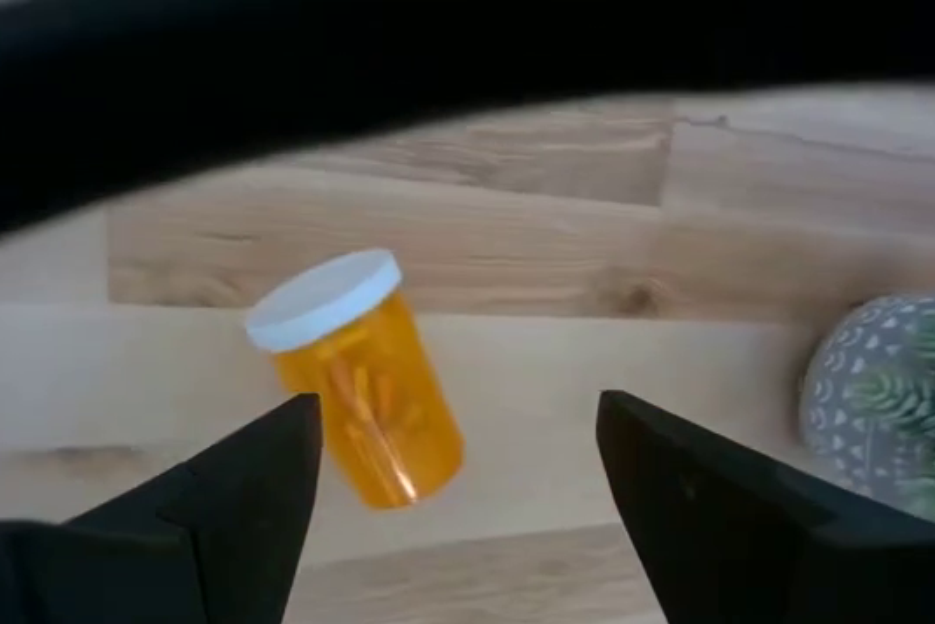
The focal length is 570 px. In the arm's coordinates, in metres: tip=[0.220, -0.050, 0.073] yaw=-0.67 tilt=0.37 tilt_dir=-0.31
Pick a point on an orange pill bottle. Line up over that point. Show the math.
Orange pill bottle: at (331, 322)
Spot straight below the gripper: (397, 358)
Error right in the picture ≈ -0.018 m
Error up in the picture ≈ 0.011 m
Picture right, in the arm's axes = (cos(yaw), sin(yaw)) = (cos(-0.67), sin(-0.67)) = (0.784, -0.621)
Picture up, in the arm's axes = (-sin(yaw), cos(yaw)) = (0.621, 0.784)
Move = error right × picture right + error up × picture up = -0.018 × (0.784, -0.621) + 0.011 × (0.621, 0.784) = (-0.007, 0.020) m
Goal = tip + move = (0.220, -0.050) + (-0.007, 0.020) = (0.213, -0.030) m
Distance to move = √((-0.007)² + 0.020²) = 0.021 m
Lined up before the move (within 0.02 m)? 0.021 ≥ 0.02, so no
